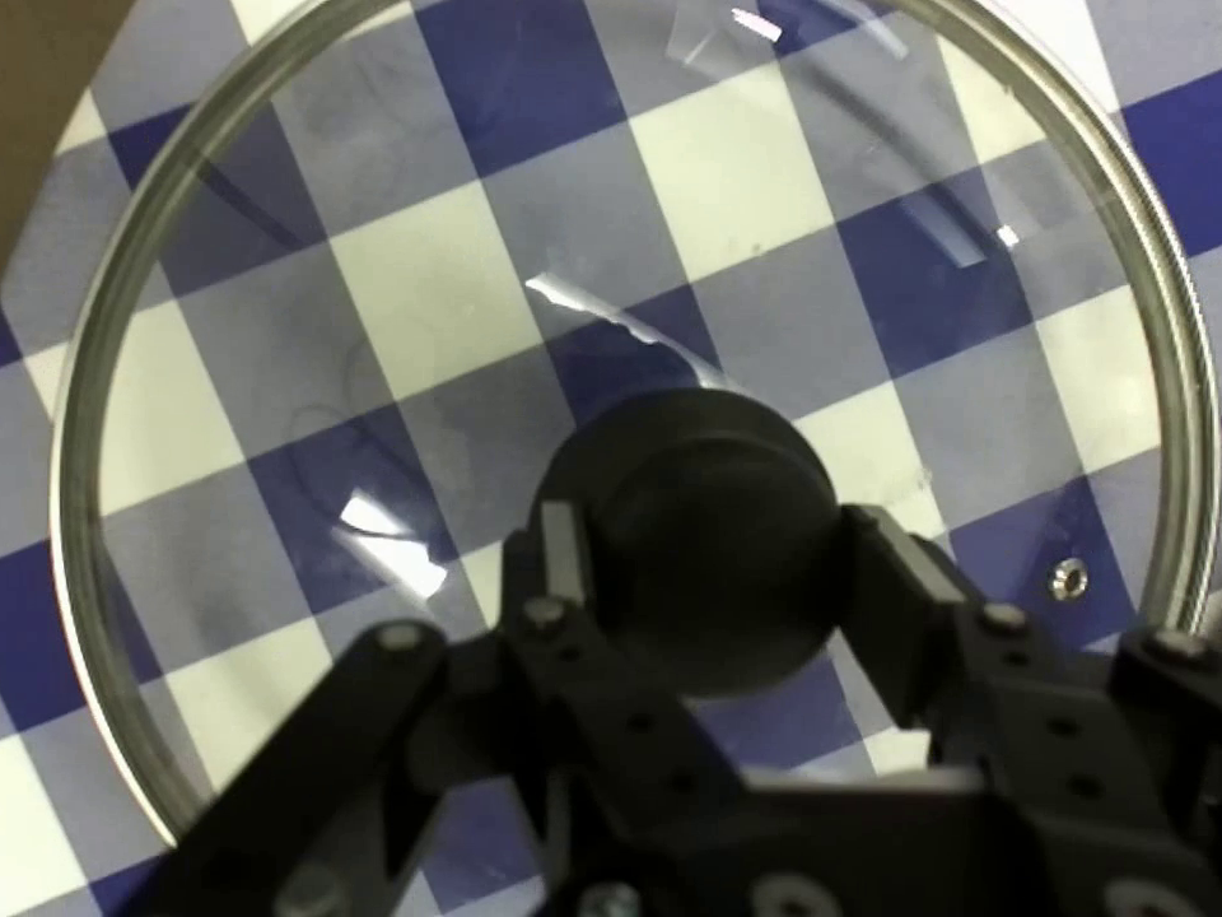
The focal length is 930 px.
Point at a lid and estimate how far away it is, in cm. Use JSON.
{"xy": [504, 212], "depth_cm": 23.6}
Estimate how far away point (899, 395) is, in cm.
24.8
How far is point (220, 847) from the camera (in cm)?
8.5
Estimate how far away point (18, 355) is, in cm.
23.8
